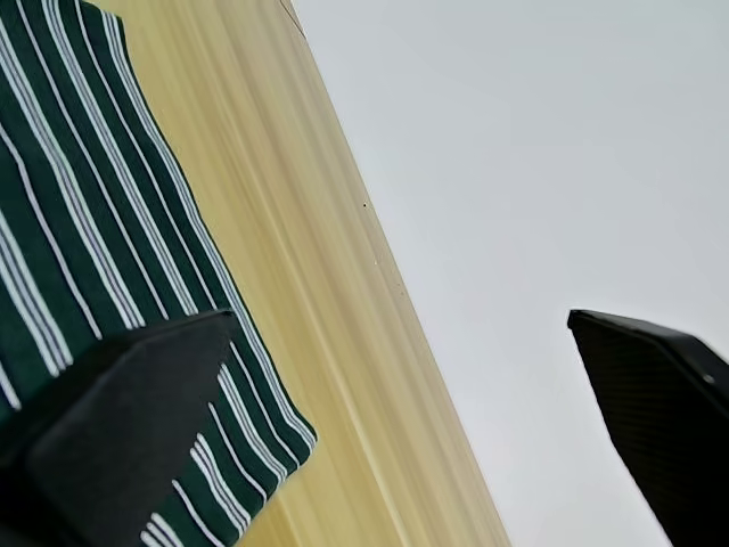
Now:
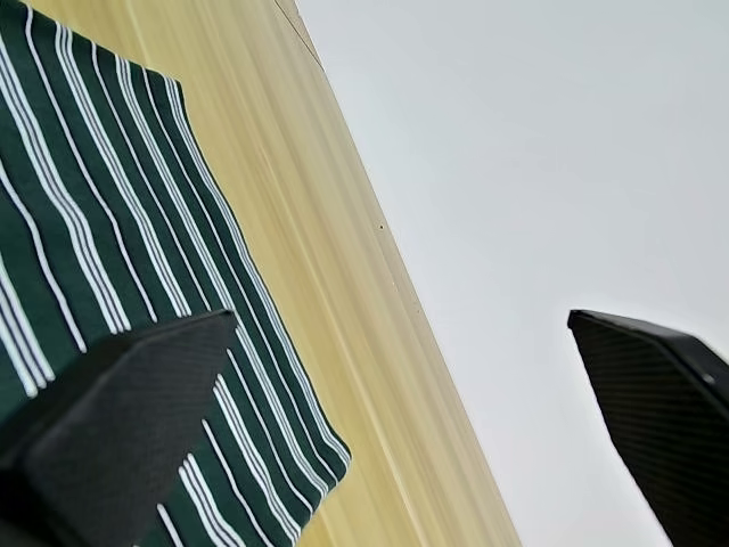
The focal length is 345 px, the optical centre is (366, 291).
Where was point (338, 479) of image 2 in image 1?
[300, 462]
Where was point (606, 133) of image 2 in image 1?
[594, 109]
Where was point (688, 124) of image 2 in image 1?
[677, 101]
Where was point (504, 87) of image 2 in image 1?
[490, 56]
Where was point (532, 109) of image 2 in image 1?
[519, 81]
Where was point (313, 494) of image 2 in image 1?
[269, 478]
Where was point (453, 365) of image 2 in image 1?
[433, 348]
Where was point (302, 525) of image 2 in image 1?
[253, 512]
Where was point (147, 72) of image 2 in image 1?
[80, 3]
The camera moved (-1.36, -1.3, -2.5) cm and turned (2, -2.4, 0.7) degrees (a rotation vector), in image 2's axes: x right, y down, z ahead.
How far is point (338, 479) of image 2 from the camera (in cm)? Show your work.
Match in image 1: (300, 462)
Lens distortion: small
With the camera's turn undone = (300, 462) rotated by (-2, 2.4, -0.7) degrees = (316, 477)
Disparity in x = 316 - 338 = -22 px
Pixels from centre = 316 - 366 = -50 px
Depth = (focal length * move right - pixels from centre * move ahead) / disparity = (345 * (-1.36) - (-50) * (-2.5)) / (-22) = (-469.2 - 125) / (-22) = -594.2 / (-22) = 27.0 cm
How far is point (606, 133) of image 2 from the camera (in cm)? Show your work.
Match in image 1: (594, 109)
Lens distortion: small
With the camera's turn undone = (594, 109) rotated by (-2, 2.4, -0.7) degrees = (609, 116)
Disparity in y = 116 - 133 = -17 px
Pixels from centre = 116 - 291 = -175 px
Depth = (focal length * move down - pixels from centre * move ahead) / disparity = (345 * (-1.3) - (-175) * (-2.5)) / (-17) = (-448.5 - 437.5) / (-17) = -886 / (-17) = 52.1 cm
